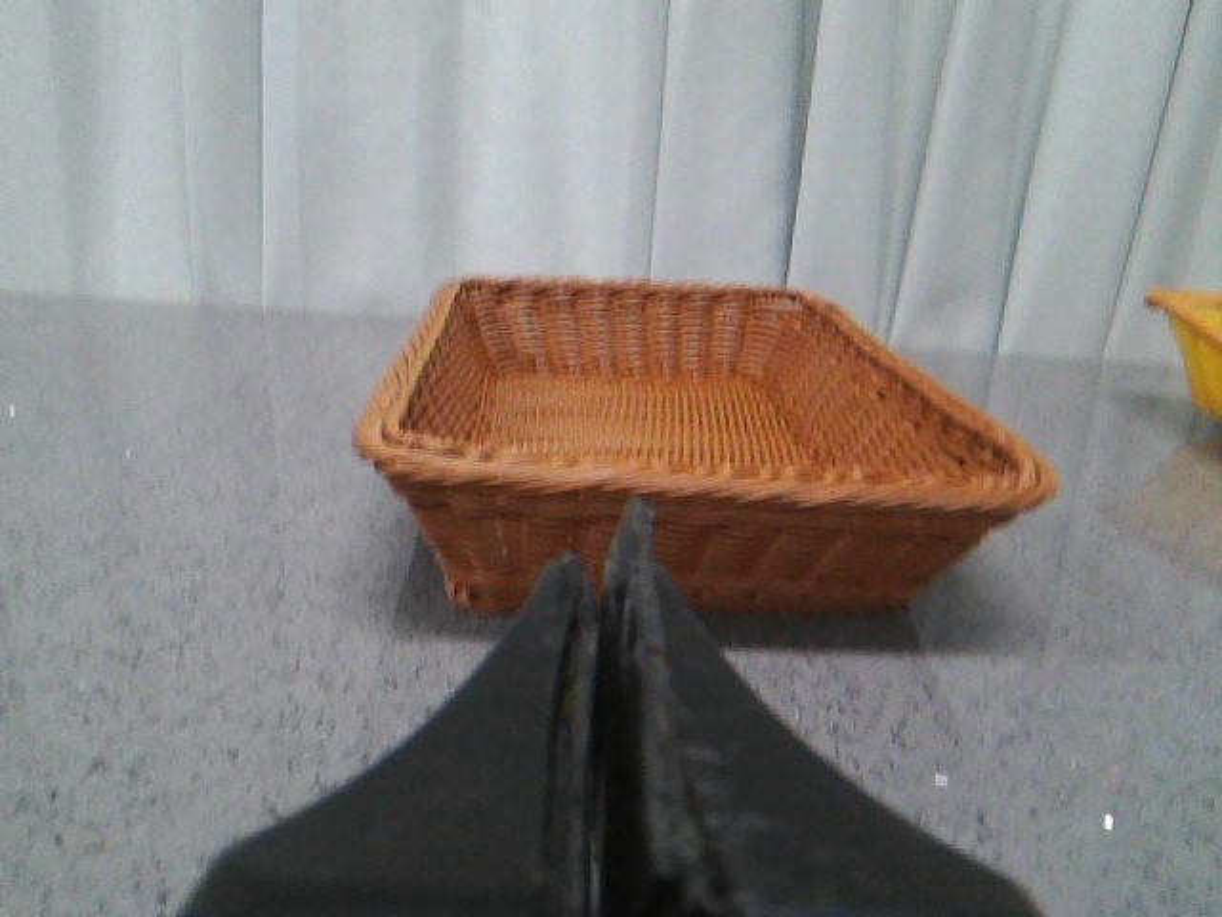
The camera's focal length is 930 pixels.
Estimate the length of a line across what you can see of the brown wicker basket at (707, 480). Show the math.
True size ≈ 24.0 cm
Opposite edges: (354, 445), (1028, 445)
Size in pixels = 1028 - 354 = 674 px
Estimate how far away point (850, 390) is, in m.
0.481
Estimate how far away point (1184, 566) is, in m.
0.417
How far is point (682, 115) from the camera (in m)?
0.734
